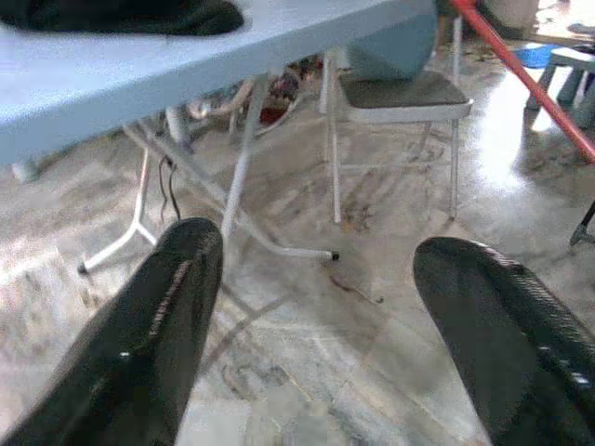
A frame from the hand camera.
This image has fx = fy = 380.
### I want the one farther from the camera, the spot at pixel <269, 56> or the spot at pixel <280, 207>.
spot at pixel <280, 207>

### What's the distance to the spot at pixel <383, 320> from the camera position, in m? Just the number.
1.002

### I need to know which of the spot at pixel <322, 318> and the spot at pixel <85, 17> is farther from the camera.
spot at pixel <322, 318>

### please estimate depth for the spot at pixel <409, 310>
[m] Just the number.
1.022

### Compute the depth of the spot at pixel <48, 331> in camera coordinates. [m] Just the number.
1.010

